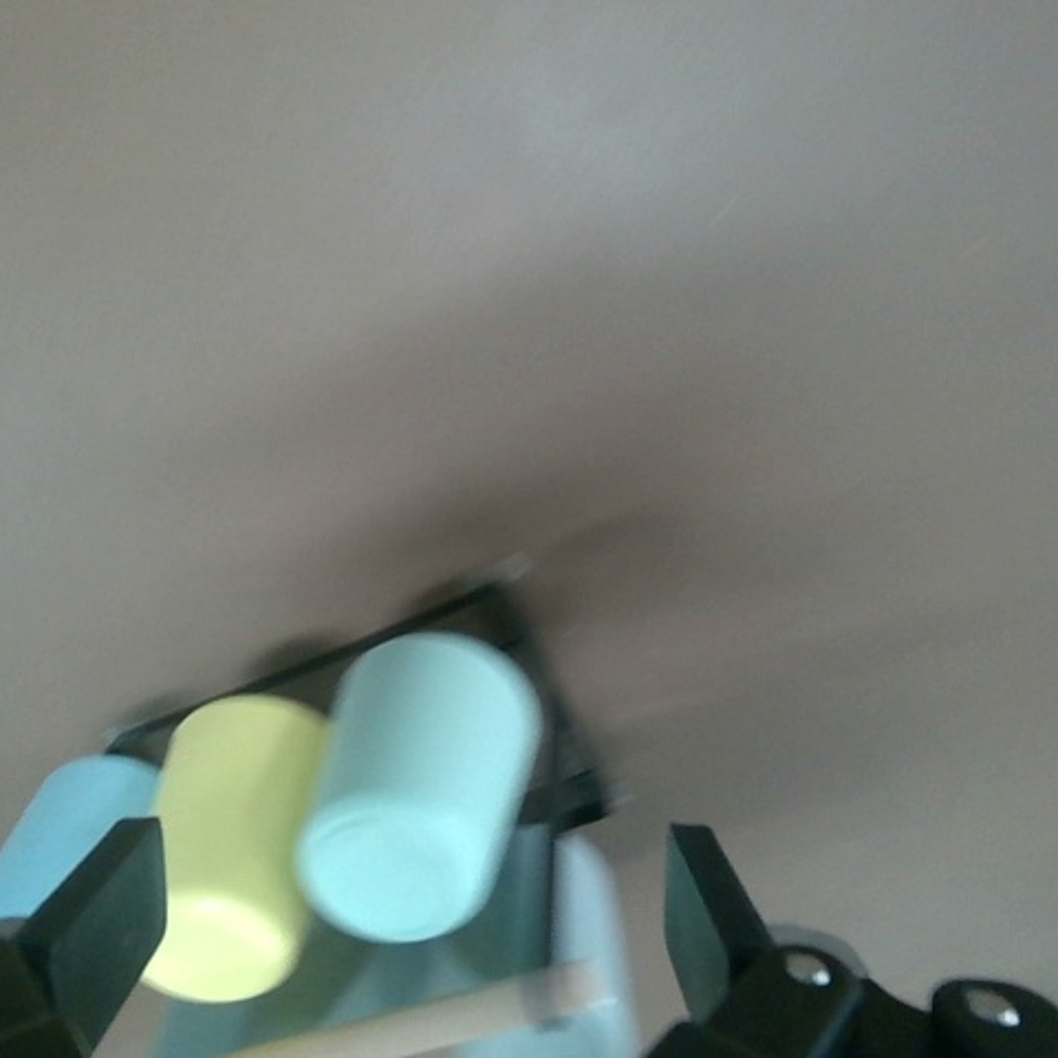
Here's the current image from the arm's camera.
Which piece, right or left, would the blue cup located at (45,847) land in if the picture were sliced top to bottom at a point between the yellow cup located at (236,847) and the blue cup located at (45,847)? Left
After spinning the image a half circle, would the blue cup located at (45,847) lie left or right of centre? Right
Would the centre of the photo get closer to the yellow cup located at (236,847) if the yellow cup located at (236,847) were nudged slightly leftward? No
